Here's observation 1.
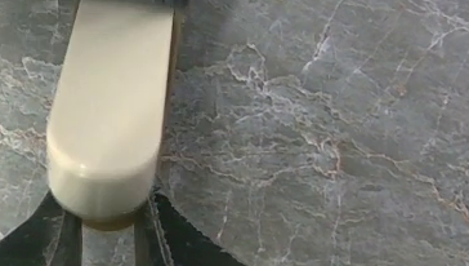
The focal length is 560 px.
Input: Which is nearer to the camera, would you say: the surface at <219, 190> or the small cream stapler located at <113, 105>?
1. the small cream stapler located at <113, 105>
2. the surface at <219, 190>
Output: 1
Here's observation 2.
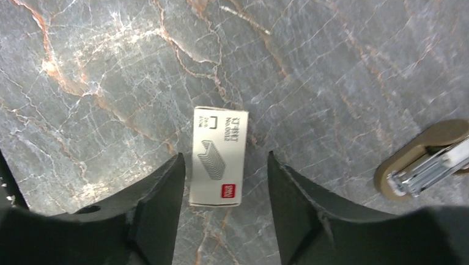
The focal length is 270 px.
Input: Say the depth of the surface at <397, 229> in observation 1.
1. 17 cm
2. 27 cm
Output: 1
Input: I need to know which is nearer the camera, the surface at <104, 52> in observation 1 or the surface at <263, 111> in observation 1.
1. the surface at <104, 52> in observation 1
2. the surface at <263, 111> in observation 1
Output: 1
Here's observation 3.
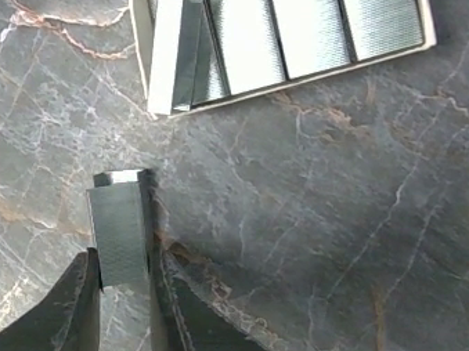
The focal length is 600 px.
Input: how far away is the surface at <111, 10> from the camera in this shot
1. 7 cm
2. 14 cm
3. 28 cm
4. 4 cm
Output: 2
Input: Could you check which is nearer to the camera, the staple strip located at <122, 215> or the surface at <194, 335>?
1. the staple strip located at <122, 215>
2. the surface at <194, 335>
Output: 2
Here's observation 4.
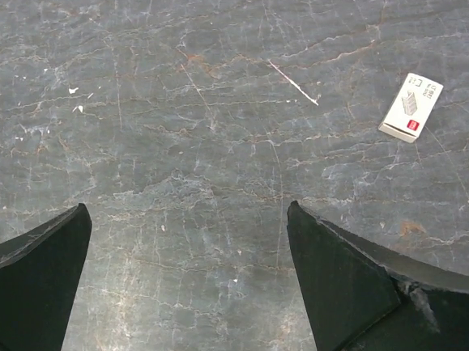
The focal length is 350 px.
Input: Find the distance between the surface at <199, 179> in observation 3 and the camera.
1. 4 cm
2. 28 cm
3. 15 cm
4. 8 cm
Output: 3
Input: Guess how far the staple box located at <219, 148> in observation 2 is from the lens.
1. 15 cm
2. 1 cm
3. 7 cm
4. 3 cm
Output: 1
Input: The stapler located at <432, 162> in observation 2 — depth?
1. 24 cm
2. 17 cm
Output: 2
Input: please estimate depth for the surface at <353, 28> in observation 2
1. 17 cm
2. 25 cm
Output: 1
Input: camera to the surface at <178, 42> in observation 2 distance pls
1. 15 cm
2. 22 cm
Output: 1
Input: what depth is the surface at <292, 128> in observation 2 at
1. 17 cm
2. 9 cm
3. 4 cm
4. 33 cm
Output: 1
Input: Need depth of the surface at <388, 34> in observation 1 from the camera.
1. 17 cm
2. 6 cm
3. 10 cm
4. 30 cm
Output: 1
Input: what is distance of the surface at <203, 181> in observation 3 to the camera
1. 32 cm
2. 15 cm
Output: 2
